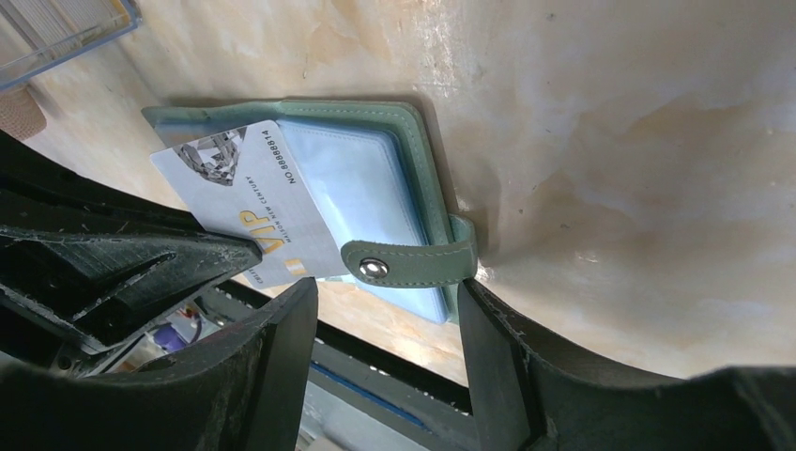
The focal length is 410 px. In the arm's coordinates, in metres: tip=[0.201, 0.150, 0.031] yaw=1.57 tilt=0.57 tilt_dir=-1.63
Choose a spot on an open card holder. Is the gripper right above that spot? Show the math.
Open card holder: at (415, 154)
Where the gripper would land: (416, 247)
Gap right in the image ≈ 0.000 m
Gap up in the image ≈ 0.050 m
Image right, in the arm's axes = (cos(yaw), sin(yaw)) = (cos(1.57), sin(1.57)) = (0.001, 1.000)
Image up, in the arm's axes = (-sin(yaw), cos(yaw)) = (-1.000, 0.001)
Move = gap right × image right + gap up × image up = 0.000 × (0.001, 1.000) + 0.050 × (-1.000, 0.001) = (-0.050, 0.000) m
Goal = tip + move = (0.201, 0.150) + (-0.050, 0.000) = (0.151, 0.150) m
Length of the move = √((-0.050)² + 0.000²) = 0.050 m
Lined up (within 0.02 m)? 0.050 ≥ 0.02, so no
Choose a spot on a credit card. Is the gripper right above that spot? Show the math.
Credit card: at (246, 198)
Where the gripper would land: (416, 247)
Gap right in the image ≈ -0.068 m
Gap up in the image ≈ 0.009 m
Image right, in the arm's axes = (cos(yaw), sin(yaw)) = (cos(1.57), sin(1.57)) = (0.001, 1.000)
Image up, in the arm's axes = (-sin(yaw), cos(yaw)) = (-1.000, 0.001)
Move = gap right × image right + gap up × image up = -0.068 × (0.001, 1.000) + 0.009 × (-1.000, 0.001) = (-0.009, -0.068) m
Goal = tip + move = (0.201, 0.150) + (-0.009, -0.068) = (0.192, 0.082) m
Length of the move = √((-0.009)² + (-0.068)²) = 0.069 m
Lined up (within 0.02 m)? 0.069 ≥ 0.02, so no
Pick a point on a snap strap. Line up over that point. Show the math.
Snap strap: at (412, 264)
Where the gripper would land: (416, 247)
Gap right in the image ≈ 0.011 m
Gap up in the image ≈ 0.023 m (measured in the arm's xy plane; from this camera angle, the point appears below the landing spot)
Image right, in the arm's axes = (cos(yaw), sin(yaw)) = (cos(1.57), sin(1.57)) = (0.001, 1.000)
Image up, in the arm's axes = (-sin(yaw), cos(yaw)) = (-1.000, 0.001)
Move = gap right × image right + gap up × image up = 0.011 × (0.001, 1.000) + 0.023 × (-1.000, 0.001) = (-0.023, 0.011) m
Goal = tip + move = (0.201, 0.150) + (-0.023, 0.011) = (0.178, 0.161) m
Length of the move = √((-0.023)² + 0.011²) = 0.025 m
Lined up to begin with (within 0.02 m)? 0.025 ≥ 0.02, so no
